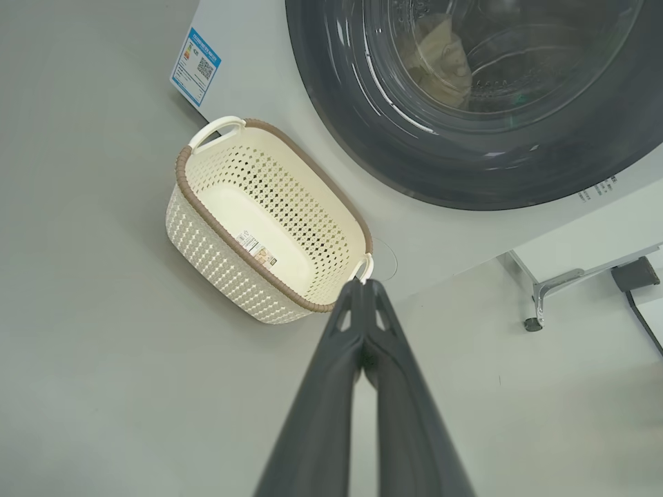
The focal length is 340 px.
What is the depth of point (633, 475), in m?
1.280
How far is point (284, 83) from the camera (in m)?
0.497
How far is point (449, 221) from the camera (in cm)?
52.3
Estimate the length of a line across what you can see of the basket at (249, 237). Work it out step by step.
Physical size ~ 24.4 cm
Opposite edges: (208, 279), (319, 168)
Size in the image = sqrt((319 - 208)**2 + (279 - 168)**2) = 157 px
